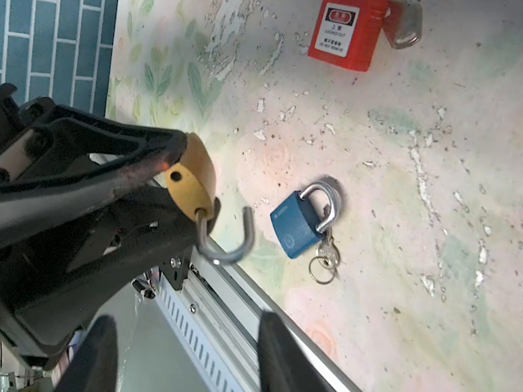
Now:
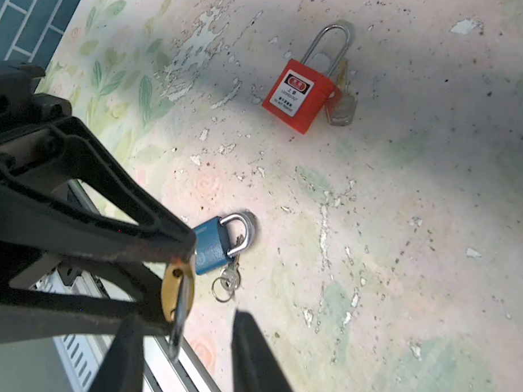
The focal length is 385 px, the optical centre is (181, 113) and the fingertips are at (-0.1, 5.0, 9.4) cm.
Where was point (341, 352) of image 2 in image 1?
[481, 321]
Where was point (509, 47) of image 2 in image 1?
out of view
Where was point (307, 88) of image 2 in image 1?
[353, 17]
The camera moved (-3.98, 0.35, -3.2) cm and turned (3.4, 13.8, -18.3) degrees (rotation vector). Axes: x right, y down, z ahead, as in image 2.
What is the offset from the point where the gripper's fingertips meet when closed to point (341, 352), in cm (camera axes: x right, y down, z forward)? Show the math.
Match in image 1: (481, 321)
Lens distortion: small, but non-square pixels can throw off triangulation
Depth by eye ≈ 25.1 cm
Right of the camera ≈ 10.4 cm
Down from the camera ≈ 14.6 cm
From the fingertips = (right, down, depth) − fingertips = (10.4, 14.6, 25.1) − (-0.1, 5.0, 9.4) = (10.5, 9.6, 15.7) cm
Between the fingers? no
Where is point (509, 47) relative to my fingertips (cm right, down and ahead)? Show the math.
Match in image 1: out of view, so can't triangulate
Depth by eye ≈ 24.0 cm
Right of the camera ≈ 20.4 cm
Down from the camera ≈ -3.9 cm
From the fingertips = (right, down, depth) − fingertips = (20.4, -3.9, 24.0) − (-0.1, 5.0, 9.4) = (20.5, -8.9, 14.6) cm
Between the fingers? no
